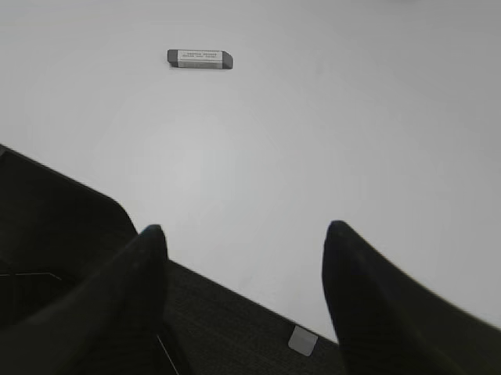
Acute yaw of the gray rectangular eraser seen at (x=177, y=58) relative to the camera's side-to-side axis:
0 deg
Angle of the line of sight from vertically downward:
21 deg
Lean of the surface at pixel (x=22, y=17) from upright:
90 deg
